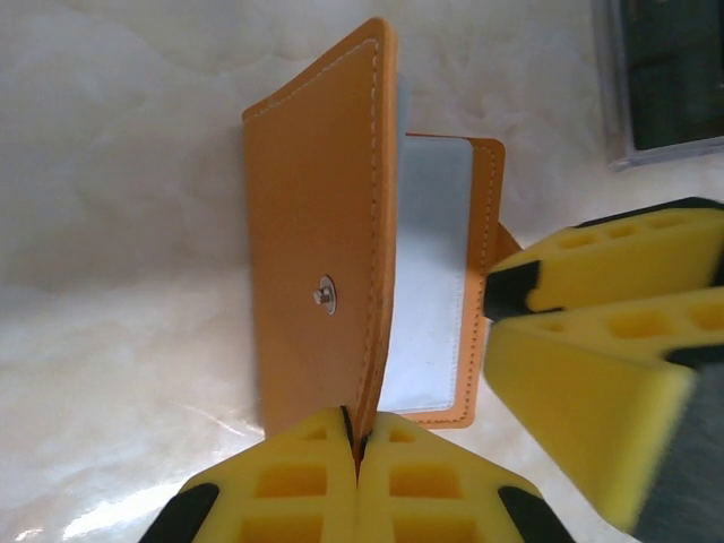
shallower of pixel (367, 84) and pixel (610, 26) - pixel (367, 84)
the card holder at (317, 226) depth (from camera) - 9.8 cm
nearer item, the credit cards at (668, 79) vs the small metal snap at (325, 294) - the small metal snap
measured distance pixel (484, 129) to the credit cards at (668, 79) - 8.9 cm
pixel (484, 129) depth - 18.2 cm
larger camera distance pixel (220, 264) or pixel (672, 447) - pixel (220, 264)
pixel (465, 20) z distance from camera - 17.1 cm
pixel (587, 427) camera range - 8.0 cm
